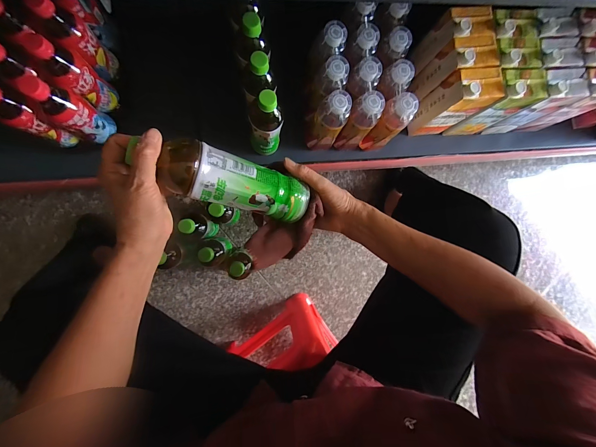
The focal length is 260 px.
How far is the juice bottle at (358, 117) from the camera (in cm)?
58.6
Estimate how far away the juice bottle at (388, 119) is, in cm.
59.0
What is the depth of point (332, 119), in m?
0.538
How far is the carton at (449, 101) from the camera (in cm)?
60.8
